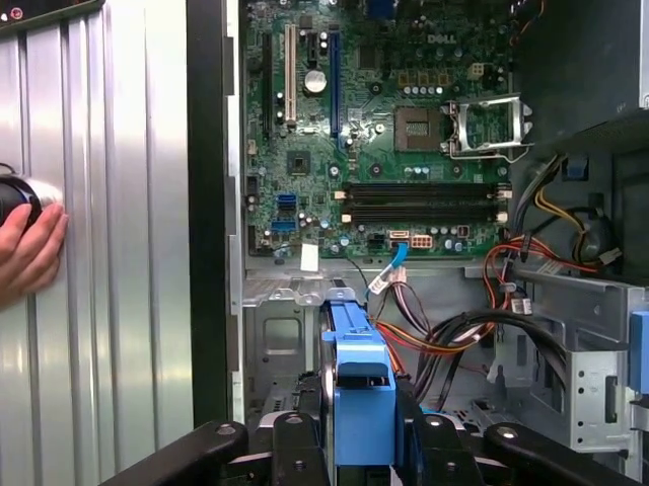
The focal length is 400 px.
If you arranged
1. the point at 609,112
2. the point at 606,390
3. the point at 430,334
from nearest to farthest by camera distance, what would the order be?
the point at 606,390, the point at 609,112, the point at 430,334

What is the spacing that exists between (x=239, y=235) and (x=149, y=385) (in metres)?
0.253

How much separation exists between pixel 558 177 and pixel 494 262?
4.15 inches

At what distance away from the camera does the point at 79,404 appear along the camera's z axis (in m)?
0.387

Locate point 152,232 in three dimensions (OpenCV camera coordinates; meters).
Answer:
(-0.165, -0.015, 0.385)

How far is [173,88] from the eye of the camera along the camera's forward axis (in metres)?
0.380

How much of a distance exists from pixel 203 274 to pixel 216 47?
0.121m

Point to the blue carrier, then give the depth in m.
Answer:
[363, 390], 0.136 m

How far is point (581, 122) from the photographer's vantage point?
283 mm

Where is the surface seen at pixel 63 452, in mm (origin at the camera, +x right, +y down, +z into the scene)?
(-255, 200, 388)

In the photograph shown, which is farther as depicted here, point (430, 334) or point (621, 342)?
point (430, 334)

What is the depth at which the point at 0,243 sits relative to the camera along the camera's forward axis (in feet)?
1.083

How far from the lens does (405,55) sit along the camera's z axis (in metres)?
0.366

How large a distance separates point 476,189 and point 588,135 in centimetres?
9.7

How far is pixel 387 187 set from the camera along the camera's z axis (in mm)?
365

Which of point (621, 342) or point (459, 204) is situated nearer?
point (621, 342)

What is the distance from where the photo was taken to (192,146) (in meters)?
0.210

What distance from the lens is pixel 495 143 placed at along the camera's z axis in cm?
35.4
